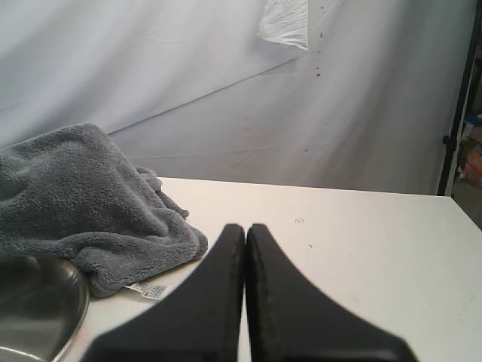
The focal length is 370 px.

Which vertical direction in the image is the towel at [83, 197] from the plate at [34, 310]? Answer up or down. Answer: up
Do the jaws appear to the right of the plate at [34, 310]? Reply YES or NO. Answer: YES
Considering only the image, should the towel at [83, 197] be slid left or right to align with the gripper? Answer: right
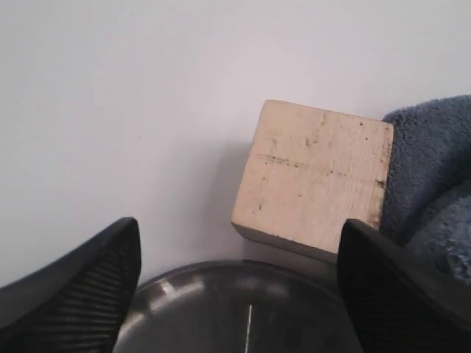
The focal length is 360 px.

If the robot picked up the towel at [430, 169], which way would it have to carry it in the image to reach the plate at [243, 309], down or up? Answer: down
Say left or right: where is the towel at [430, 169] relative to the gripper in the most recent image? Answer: right
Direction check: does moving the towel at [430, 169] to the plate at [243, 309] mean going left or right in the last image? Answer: left
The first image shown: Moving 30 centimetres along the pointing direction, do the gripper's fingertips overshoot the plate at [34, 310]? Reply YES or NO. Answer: YES
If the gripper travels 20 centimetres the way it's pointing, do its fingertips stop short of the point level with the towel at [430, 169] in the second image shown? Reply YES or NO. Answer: NO
